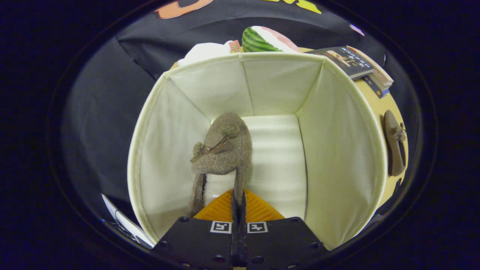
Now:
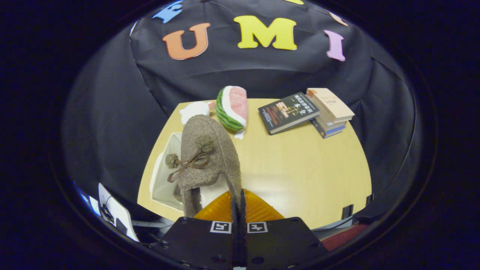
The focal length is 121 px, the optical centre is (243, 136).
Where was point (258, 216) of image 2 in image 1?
on the gripper
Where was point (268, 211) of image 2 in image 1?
on the gripper
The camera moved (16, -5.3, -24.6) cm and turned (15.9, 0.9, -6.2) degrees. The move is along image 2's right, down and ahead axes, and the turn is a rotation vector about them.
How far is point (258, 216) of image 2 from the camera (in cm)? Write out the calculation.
In image 1: it moves with the camera, so can't triangulate
Estimated depth ≈ 7.8 cm
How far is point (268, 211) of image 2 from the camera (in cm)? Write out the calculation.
In image 1: it moves with the camera, so can't triangulate
Estimated depth ≈ 8.5 cm
